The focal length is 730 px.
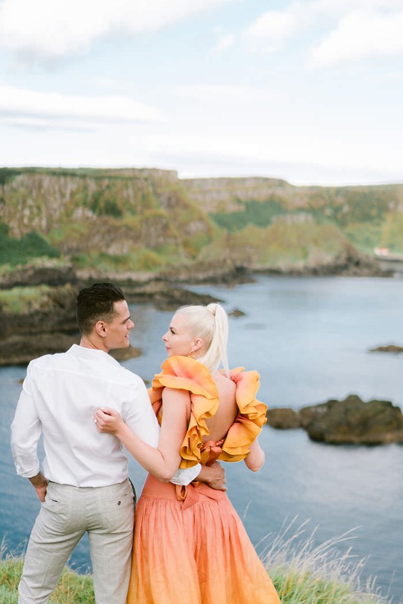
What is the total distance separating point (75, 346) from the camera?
101 inches

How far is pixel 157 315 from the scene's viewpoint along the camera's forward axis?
44275mm

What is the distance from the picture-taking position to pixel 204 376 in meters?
2.61

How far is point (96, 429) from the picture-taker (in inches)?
99.6

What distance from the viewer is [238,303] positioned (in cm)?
5522

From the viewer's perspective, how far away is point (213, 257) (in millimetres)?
59372

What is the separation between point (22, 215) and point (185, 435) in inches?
1991

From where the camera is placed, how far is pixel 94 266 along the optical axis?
52.3 m

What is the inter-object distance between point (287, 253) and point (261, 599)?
6654 centimetres

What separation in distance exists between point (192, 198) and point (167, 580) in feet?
205

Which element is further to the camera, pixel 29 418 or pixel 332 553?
pixel 332 553

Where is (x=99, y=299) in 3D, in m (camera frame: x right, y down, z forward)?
(-0.35, -0.01, 2.49)

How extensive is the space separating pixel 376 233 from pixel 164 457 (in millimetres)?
75271

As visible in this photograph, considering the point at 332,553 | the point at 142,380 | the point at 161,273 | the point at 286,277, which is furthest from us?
the point at 286,277

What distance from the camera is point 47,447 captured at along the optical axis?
2570 millimetres

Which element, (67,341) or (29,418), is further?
(67,341)

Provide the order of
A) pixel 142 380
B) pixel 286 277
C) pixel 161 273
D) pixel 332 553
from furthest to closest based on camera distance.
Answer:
pixel 286 277, pixel 161 273, pixel 332 553, pixel 142 380

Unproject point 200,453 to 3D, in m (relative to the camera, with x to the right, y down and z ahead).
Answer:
(0.00, 0.57, 2.72)

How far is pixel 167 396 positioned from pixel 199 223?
195 ft

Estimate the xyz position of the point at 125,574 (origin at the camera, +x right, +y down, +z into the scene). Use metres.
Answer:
(-0.28, 1.01, 2.66)

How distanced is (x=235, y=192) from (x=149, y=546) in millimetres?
67889

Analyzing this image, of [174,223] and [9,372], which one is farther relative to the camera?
[174,223]

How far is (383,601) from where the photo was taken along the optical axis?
20.7ft
